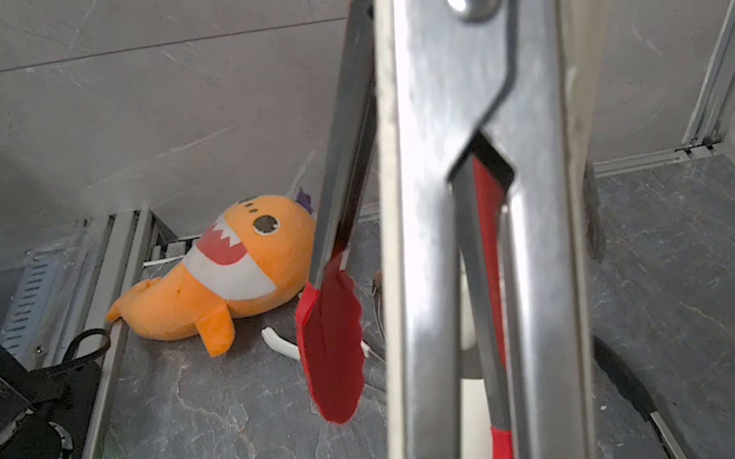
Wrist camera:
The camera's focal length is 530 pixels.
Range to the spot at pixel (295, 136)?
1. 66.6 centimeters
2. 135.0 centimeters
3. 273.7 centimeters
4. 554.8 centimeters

1

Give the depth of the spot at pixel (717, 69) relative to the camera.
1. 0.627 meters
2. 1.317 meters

1

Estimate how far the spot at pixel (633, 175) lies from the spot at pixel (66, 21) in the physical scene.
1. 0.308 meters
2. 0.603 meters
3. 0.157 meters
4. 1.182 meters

2

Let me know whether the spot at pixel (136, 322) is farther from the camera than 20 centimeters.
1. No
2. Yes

2

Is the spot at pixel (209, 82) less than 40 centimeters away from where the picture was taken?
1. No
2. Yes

1

